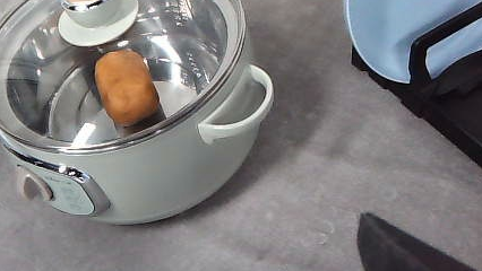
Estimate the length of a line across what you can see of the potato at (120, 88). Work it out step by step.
Actual size: about 5.1 cm
Endpoints: (100, 96), (151, 77)
Size in the image = sqrt((151 - 100)^2 + (96 - 77)^2) = 54 px
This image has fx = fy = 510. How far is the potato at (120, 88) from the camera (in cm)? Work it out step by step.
Depth = focal length * actual size / size in the image = 510 * 5.1 / 54 = 48.2 cm
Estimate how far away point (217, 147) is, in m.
0.412
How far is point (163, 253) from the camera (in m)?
0.457
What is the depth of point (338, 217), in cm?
44.2
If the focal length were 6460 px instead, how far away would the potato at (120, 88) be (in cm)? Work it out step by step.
Depth = focal length * actual size / size in the image = 6460 * 5.1 / 54 = 610.1 cm
